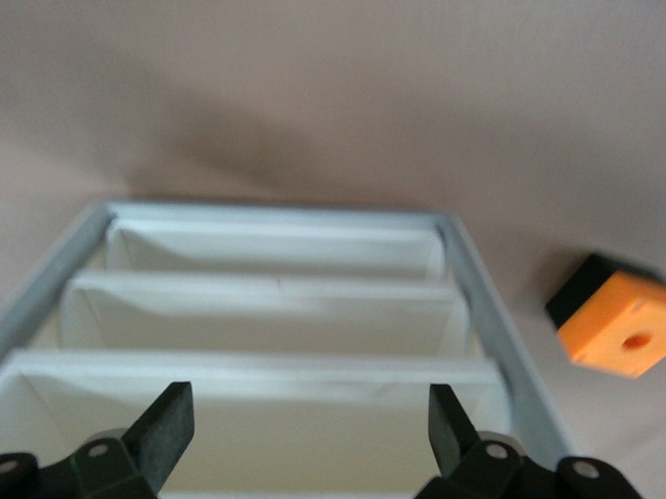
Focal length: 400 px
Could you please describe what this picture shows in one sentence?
A robot gripper's black fingers are above a grey-framed unit holding white, open-topped compartments, with an orange and black block on the pale surface to the right.
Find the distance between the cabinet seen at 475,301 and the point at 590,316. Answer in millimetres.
149 millimetres
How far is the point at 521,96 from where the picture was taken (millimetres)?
272 millimetres
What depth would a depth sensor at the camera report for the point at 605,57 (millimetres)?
257 millimetres
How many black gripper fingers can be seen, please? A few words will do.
Two gripper fingers.
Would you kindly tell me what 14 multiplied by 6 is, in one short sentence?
14 multiplied by 6 is 84.
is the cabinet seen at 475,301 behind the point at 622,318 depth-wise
No
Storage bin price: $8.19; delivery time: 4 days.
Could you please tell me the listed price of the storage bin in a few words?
It is $8.19.
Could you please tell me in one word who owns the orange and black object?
Unknown
